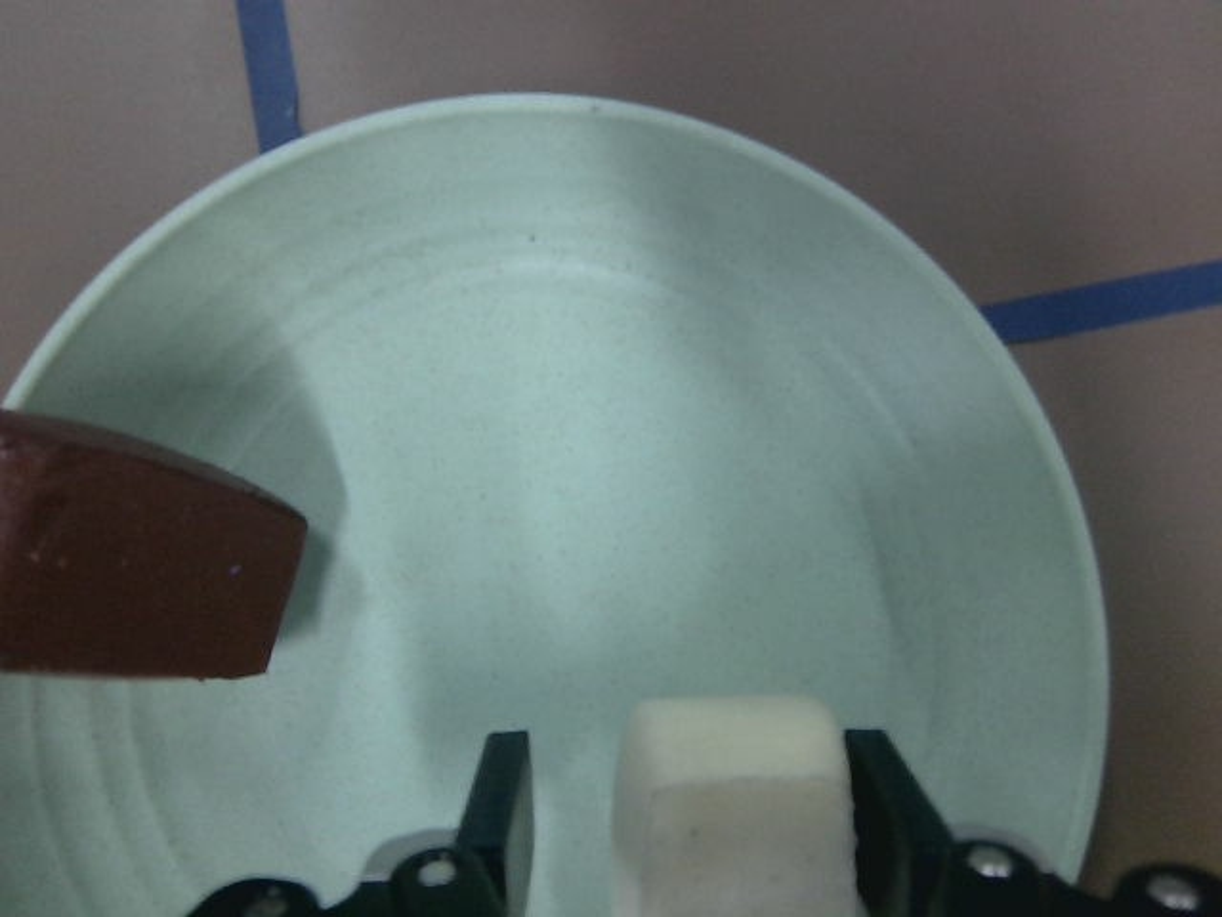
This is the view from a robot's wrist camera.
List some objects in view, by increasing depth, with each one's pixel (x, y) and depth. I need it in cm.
- dark red block: [121, 554]; 12.6 cm
- light green plate: [577, 413]; 17.5 cm
- blue tape strip: [1146, 297]; 18.6 cm
- blue tape strip: [264, 29]; 18.7 cm

